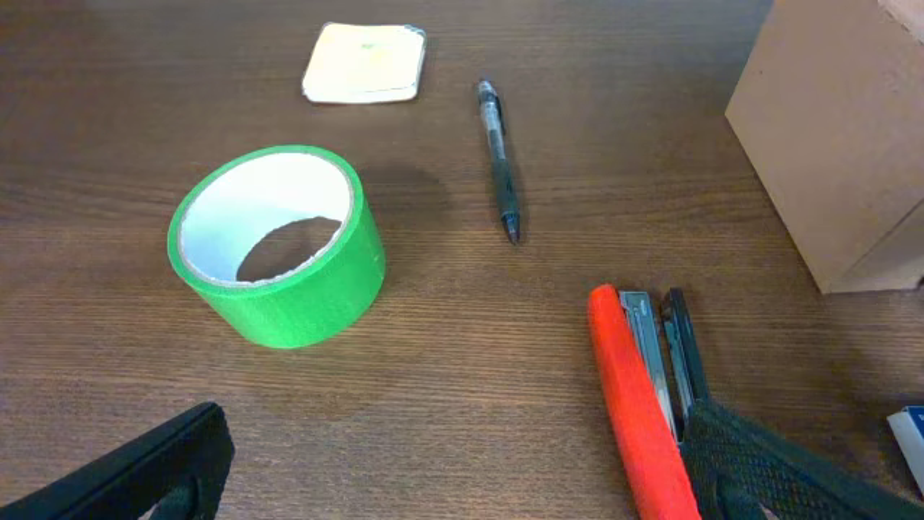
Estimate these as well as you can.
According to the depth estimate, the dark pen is 12 in from the camera.
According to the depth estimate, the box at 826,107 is 8 in from the camera.
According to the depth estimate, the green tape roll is 10 in from the camera.
